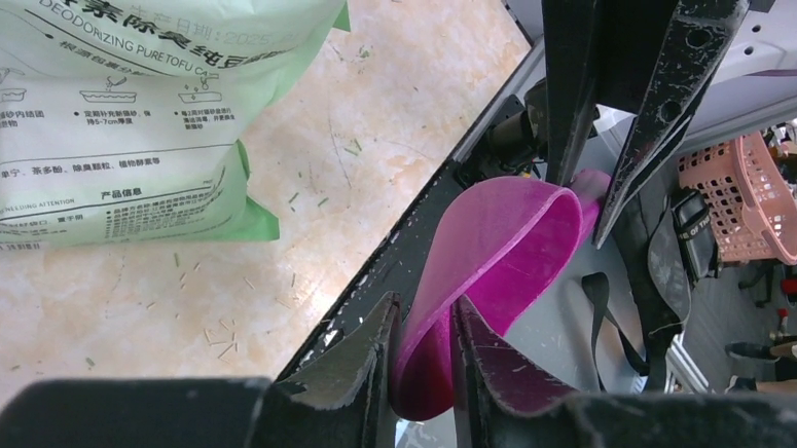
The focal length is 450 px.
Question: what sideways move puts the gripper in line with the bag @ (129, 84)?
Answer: Left by 15.4 cm.

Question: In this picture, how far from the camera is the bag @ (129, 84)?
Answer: 22.7 cm.

